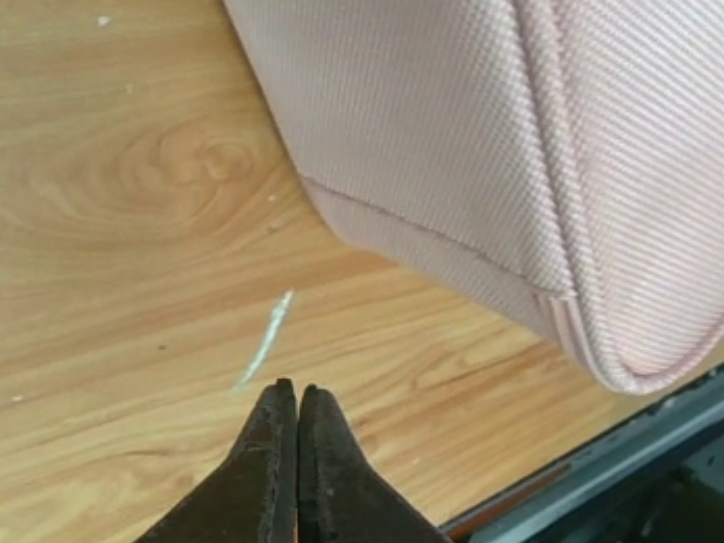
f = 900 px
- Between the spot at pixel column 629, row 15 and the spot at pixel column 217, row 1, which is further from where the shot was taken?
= spot at pixel column 217, row 1
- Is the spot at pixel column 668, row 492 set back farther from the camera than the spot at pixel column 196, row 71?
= yes
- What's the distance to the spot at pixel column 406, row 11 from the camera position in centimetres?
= 15.7
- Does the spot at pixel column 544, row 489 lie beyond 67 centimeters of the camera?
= no
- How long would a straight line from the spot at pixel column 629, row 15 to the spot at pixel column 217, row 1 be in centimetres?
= 9.8
